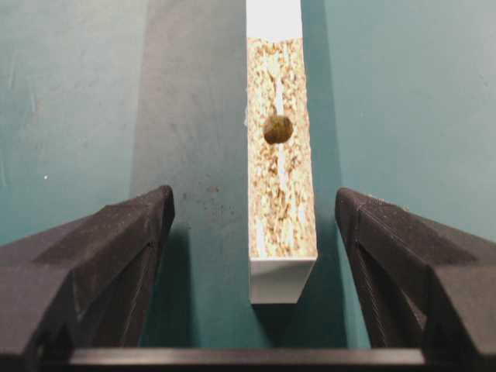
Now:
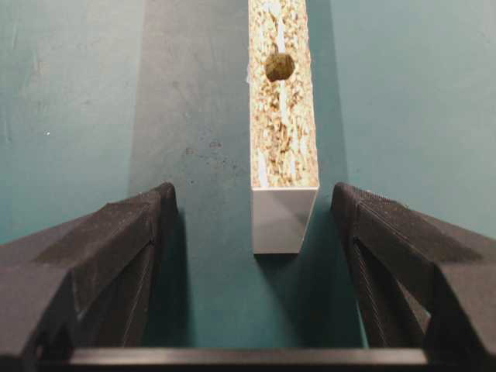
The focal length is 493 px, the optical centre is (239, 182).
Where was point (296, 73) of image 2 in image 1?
[294, 136]
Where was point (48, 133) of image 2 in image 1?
[46, 177]
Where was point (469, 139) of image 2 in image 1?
[466, 185]
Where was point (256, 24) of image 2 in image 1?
[255, 85]
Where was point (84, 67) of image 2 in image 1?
[83, 109]
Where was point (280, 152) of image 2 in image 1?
[279, 219]
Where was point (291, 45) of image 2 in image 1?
[290, 107]
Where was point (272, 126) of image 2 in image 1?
[270, 192]
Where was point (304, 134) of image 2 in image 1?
[302, 201]
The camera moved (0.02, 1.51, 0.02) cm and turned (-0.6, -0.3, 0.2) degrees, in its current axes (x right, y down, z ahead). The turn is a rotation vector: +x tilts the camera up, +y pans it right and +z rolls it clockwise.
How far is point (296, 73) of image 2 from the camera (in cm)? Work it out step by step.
Same point in image 1: (294, 136)
Lens distortion: small
Corrected for the turn = (294, 136) rotated by (0.6, 0.3, -0.2) degrees = (297, 131)
Parallax in y = 131 - 73 = 58 px
Pixels from centre = 131 - 182 = -51 px
Depth = (focal length · move down - pixels from centre · move ahead) / parallax = (493 · 1.51 - (-51) · 0.02) / 58 = (744.43 - (-1.02)) / 58 = 745.45 / 58 = 12.9 cm
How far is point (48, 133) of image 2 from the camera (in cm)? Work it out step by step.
Same point in image 1: (46, 177)
Lens distortion: small
Corrected for the turn = (46, 177) rotated by (0.6, 0.3, -0.2) degrees = (49, 173)
Parallax in y = 173 - 133 = 40 px
Pixels from centre = 173 - 182 = -9 px
Depth = (focal length · move down - pixels from centre · move ahead) / parallax = (493 · 1.51 - (-9) · 0.02) / 40 = (744.43 - (-0.18)) / 40 = 744.61 / 40 = 18.6 cm
